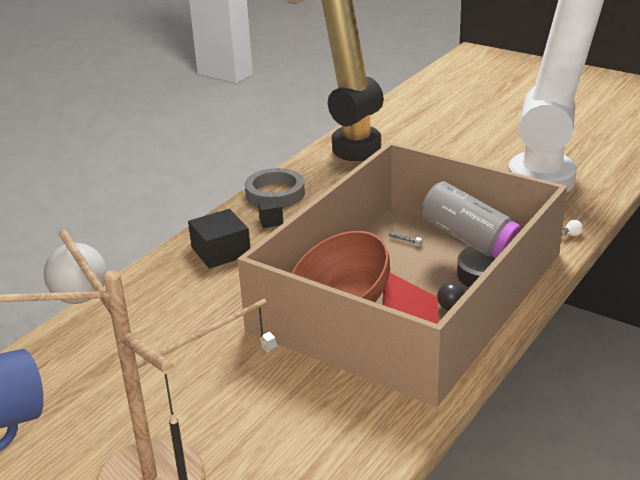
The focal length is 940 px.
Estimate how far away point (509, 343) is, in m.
1.26
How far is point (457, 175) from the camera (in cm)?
146.2
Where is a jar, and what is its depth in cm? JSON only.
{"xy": [468, 219], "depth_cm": 133.9}
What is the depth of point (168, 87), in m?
3.72
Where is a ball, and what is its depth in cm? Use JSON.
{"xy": [71, 273], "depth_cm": 98.8}
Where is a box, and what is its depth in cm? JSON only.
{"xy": [219, 237], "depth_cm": 142.1}
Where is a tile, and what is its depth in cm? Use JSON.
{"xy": [410, 299], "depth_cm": 126.8}
